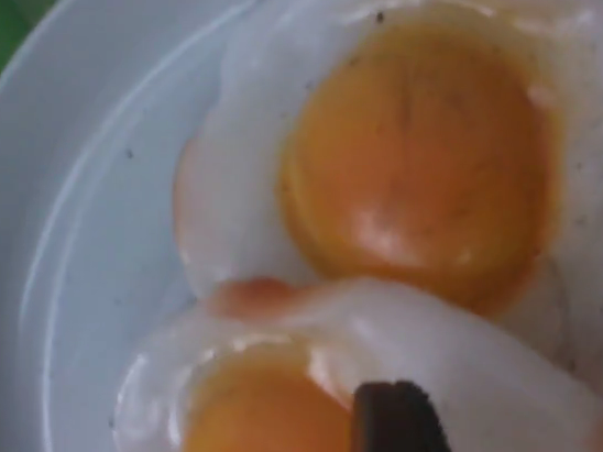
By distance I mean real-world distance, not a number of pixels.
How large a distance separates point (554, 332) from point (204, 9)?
6.9cm

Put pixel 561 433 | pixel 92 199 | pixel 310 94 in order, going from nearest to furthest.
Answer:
pixel 561 433 → pixel 310 94 → pixel 92 199

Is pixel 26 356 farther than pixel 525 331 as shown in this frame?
Yes

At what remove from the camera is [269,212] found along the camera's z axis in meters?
0.147

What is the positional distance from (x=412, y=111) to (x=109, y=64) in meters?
0.053

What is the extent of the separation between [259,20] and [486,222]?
1.80 inches

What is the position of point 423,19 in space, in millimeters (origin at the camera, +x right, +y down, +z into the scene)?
(16, -28, 137)

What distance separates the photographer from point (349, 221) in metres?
0.136

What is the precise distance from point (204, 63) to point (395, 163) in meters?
0.039

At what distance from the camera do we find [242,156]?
0.487ft

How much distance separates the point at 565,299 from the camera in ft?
0.437

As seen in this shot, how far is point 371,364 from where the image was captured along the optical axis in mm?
126

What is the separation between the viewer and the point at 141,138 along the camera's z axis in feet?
0.535

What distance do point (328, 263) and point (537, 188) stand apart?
0.096 feet

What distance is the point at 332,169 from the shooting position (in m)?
0.137

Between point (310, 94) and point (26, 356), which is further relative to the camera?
point (26, 356)

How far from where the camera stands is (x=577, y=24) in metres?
0.130

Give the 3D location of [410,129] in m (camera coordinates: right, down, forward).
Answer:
(0.014, -0.013, 0.133)

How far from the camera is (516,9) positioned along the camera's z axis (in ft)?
0.434

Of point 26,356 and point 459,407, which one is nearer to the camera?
point 459,407

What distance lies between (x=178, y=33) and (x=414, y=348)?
64 mm

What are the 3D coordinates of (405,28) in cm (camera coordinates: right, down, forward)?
(1.4, -2.7, 13.7)

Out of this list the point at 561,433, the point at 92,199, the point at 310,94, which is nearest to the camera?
the point at 561,433
